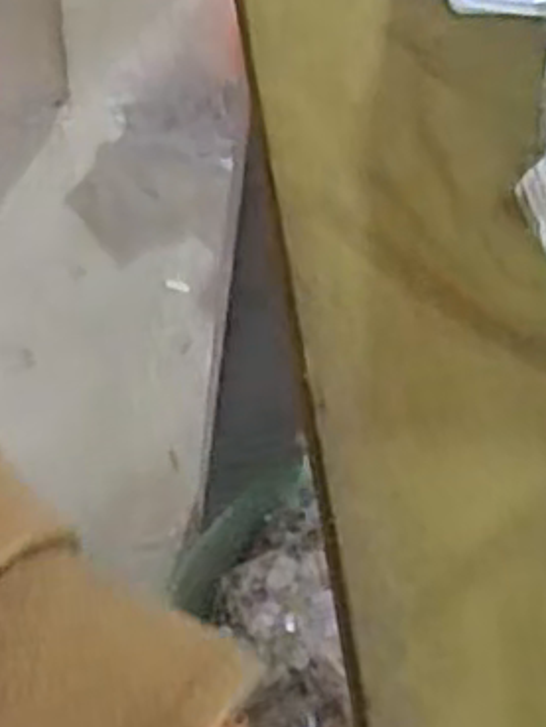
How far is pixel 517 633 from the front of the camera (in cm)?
36.5

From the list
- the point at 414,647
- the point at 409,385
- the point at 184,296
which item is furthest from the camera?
the point at 184,296

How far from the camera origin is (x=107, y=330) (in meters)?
1.31

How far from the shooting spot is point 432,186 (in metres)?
0.44

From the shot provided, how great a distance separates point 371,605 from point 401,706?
1.15 inches

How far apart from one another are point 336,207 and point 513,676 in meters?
0.16

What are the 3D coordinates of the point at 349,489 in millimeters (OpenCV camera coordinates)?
(23, 38, 380)

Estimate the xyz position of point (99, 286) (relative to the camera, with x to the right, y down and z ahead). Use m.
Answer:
(-0.183, -0.082, 1.314)

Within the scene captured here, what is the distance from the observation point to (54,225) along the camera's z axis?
1.32 meters

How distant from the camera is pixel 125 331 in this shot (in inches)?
51.44

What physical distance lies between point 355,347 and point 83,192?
0.94 m

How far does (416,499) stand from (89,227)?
97.7 cm

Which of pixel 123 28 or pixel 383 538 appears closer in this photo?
pixel 383 538

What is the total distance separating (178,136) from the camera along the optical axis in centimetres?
127.2

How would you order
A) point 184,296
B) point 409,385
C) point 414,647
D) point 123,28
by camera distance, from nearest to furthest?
point 414,647 → point 409,385 → point 184,296 → point 123,28

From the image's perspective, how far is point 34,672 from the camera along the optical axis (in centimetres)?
22.5

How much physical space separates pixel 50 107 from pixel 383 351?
0.95 metres

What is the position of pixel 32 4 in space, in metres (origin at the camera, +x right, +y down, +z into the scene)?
(-0.224, -0.334, 1.149)

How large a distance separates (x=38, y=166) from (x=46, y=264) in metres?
0.10

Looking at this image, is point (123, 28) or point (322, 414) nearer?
point (322, 414)

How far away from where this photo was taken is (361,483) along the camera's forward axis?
381mm

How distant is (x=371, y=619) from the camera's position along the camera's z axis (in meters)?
0.36
